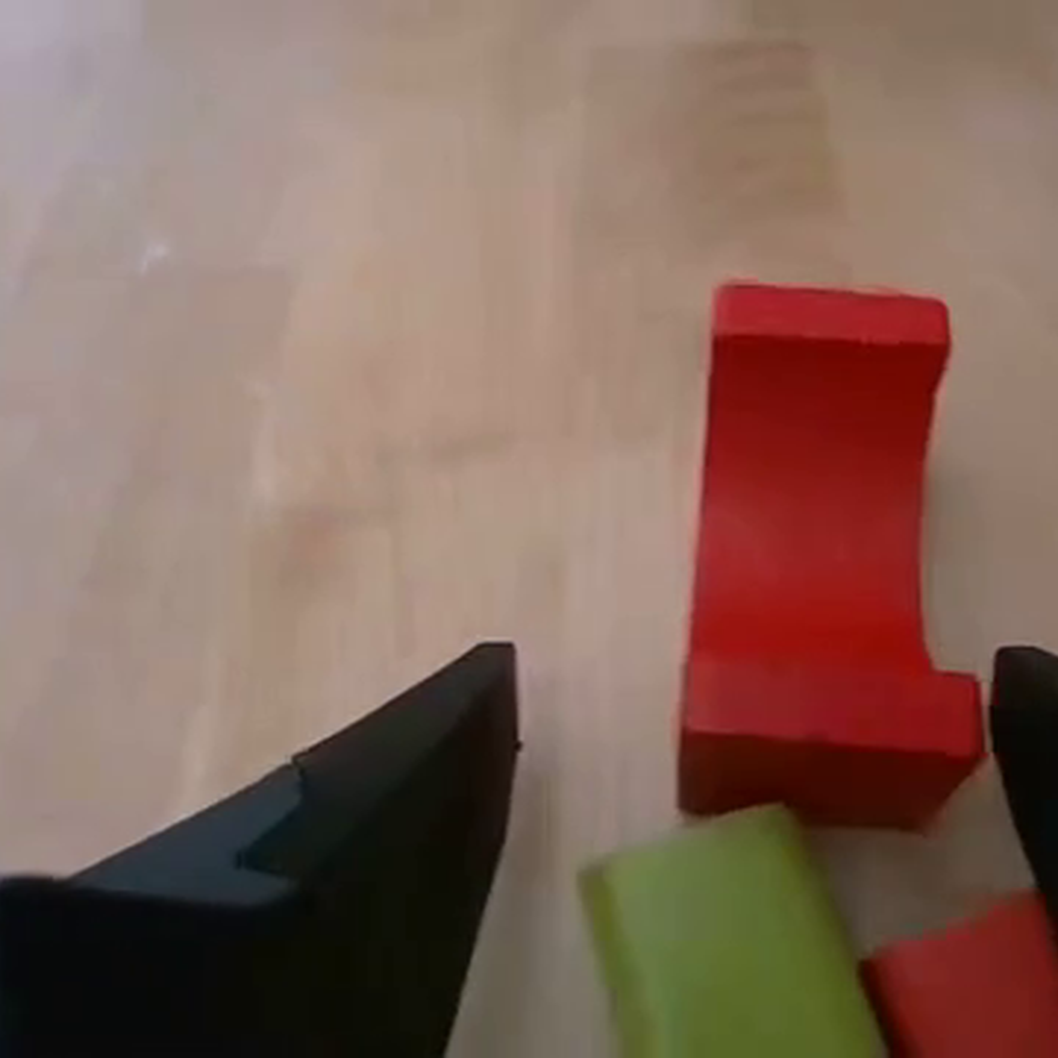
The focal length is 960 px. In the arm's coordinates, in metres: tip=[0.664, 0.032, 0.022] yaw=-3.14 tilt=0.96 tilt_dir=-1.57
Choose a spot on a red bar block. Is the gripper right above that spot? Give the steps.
Red bar block: at (830, 730)
Where the gripper would land: (760, 704)
Gap right in the picture ≈ 0.006 m
Gap up in the picture ≈ -0.008 m
Picture right, in the arm's axes = (cos(yaw), sin(yaw)) = (cos(-3.14), sin(-3.14)) = (-1.000, -0.002)
Picture up, in the arm's axes = (-sin(yaw), cos(yaw)) = (0.002, -1.000)
Move = gap right × picture right + gap up × picture up = 0.006 × (-1.000, -0.002) + (-0.008) × (0.002, -1.000) = (-0.006, 0.008) m
Target = tip + move = (0.664, 0.032) + (-0.006, 0.008) = (0.658, 0.040) m
Length of the move = √((-0.006)² + 0.008²) = 0.010 m
Lined up (within 0.02 m)? 0.010 < 0.02, so yes
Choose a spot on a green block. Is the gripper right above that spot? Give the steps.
Green block: at (718, 938)
Where the gripper would land: (760, 704)
Gap right in the picture ≈ -0.006 m
Gap up in the picture ≈ -0.025 m
Picture right, in the arm's axes = (cos(yaw), sin(yaw)) = (cos(-3.14), sin(-3.14)) = (-1.000, -0.002)
Picture up, in the arm's axes = (-sin(yaw), cos(yaw)) = (0.002, -1.000)
Move = gap right × picture right + gap up × picture up = -0.006 × (-1.000, -0.002) + (-0.025) × (0.002, -1.000) = (0.006, 0.025) m
Target = tip + move = (0.664, 0.032) + (0.006, 0.025) = (0.670, 0.057) m
Length of the move = √(0.006² + 0.025²) = 0.026 m
Lined up (within 0.02 m)? 0.026 ≥ 0.02, so no
